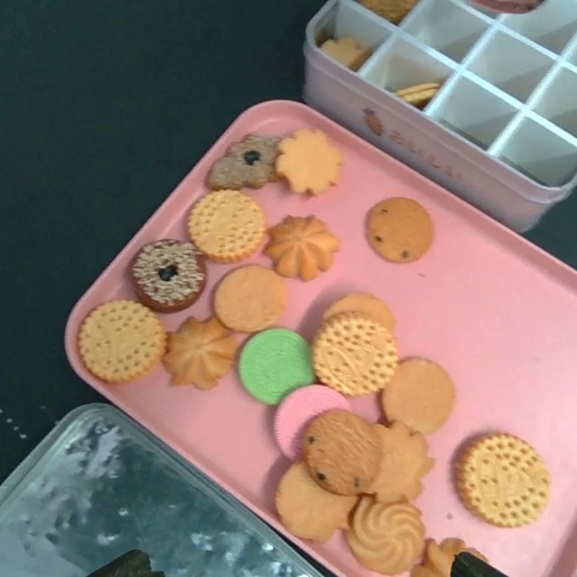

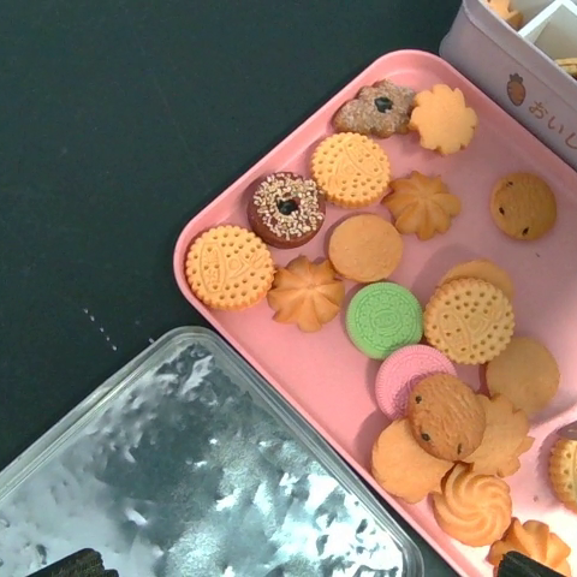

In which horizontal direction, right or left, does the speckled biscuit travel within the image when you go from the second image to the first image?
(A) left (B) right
(A) left
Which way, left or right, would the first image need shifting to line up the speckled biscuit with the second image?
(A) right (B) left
(A) right
